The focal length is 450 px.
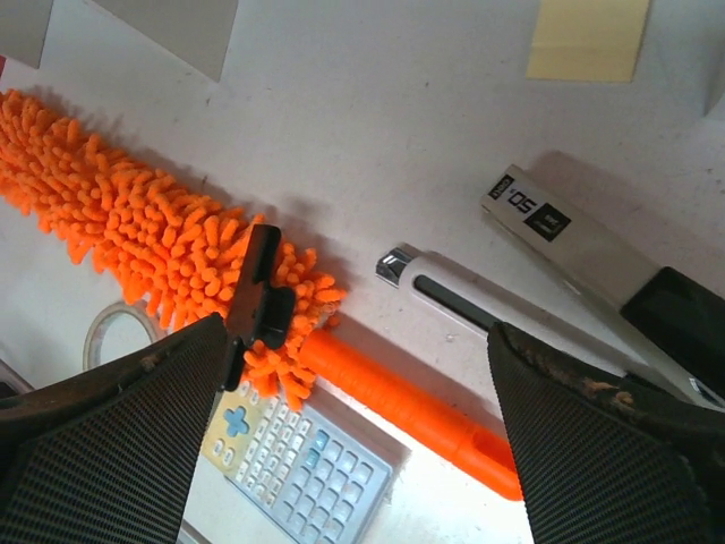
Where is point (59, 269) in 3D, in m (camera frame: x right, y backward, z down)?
(-0.277, -0.408, -0.007)

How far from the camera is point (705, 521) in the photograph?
61 mm

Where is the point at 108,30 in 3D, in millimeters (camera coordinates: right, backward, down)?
(-229, -402, -223)

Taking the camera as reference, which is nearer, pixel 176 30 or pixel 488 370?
pixel 488 370

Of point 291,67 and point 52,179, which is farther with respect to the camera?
point 52,179

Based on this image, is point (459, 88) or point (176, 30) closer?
point (459, 88)

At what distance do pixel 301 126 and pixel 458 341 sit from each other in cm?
17.7

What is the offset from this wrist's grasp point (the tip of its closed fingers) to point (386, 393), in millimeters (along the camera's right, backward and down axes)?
(15, -88, 45)

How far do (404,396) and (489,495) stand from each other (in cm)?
7.1

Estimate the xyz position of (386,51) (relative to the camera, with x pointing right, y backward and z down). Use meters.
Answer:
(0.016, -0.282, -0.142)

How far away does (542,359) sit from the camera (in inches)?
4.30

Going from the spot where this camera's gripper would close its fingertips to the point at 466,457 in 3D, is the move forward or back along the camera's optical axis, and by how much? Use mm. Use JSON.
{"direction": "forward", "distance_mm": 70}

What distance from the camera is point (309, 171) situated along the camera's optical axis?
300mm

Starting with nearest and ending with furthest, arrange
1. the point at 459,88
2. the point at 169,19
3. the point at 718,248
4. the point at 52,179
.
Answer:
the point at 718,248 < the point at 459,88 < the point at 169,19 < the point at 52,179

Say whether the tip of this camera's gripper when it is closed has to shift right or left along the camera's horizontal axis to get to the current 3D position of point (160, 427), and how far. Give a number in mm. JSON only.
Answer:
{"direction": "left", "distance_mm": 45}

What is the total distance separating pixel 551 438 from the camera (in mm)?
103

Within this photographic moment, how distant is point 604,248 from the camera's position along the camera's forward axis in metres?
0.183

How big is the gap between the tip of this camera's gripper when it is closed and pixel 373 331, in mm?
124

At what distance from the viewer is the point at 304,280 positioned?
27.1 cm

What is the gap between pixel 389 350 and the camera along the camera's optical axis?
267 millimetres

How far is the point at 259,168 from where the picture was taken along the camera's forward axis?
0.318 meters

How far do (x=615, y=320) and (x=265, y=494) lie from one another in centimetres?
22.4

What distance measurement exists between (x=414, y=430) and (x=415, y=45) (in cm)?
22.5

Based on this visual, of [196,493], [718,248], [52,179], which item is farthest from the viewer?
[52,179]

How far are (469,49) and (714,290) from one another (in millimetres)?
179

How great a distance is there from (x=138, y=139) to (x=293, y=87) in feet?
0.509

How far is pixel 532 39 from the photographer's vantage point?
0.240 meters
